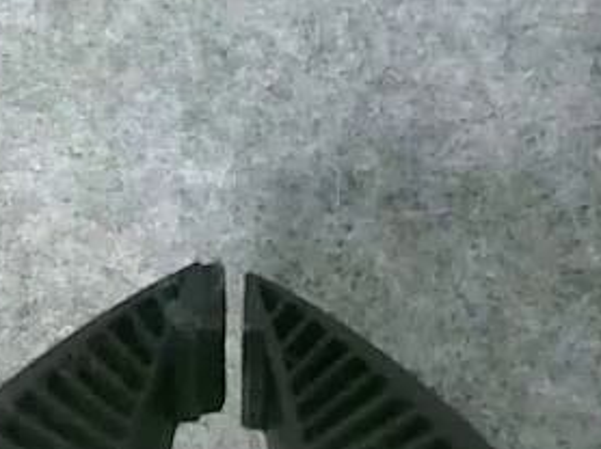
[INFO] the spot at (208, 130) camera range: 14.1cm
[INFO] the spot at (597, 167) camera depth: 13.3cm
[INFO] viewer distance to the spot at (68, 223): 14.4cm
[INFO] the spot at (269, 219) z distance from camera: 14.0cm
